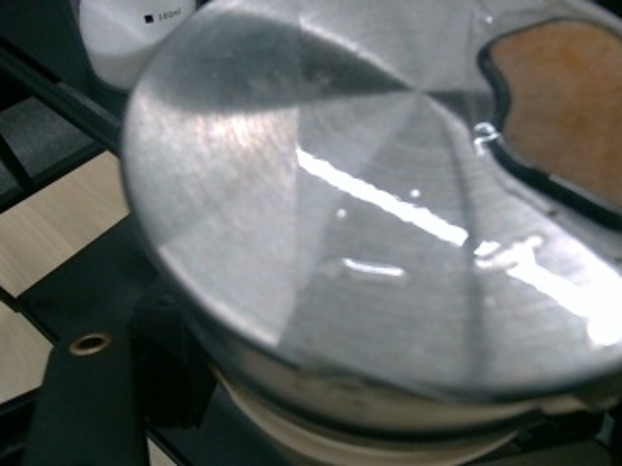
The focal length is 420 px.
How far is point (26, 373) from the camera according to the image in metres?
0.39

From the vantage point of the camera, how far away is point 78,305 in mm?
420

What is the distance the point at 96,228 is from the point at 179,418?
0.45m

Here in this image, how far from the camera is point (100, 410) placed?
0.06m

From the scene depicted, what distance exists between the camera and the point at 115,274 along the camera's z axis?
0.44 metres

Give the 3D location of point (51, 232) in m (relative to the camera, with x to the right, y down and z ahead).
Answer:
(-0.286, -0.001, 0.472)

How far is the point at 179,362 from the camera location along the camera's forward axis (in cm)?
8.3

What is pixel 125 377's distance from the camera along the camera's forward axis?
69 mm

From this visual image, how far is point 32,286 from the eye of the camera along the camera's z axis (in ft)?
1.41

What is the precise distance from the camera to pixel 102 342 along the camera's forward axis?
79 millimetres

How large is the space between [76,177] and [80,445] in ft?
1.75

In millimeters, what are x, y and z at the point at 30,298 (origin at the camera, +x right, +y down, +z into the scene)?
(-278, 65, 424)

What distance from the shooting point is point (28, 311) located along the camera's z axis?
41.7 cm

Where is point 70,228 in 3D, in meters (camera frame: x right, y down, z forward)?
(-0.268, -0.005, 0.477)

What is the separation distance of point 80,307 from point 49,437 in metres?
0.41
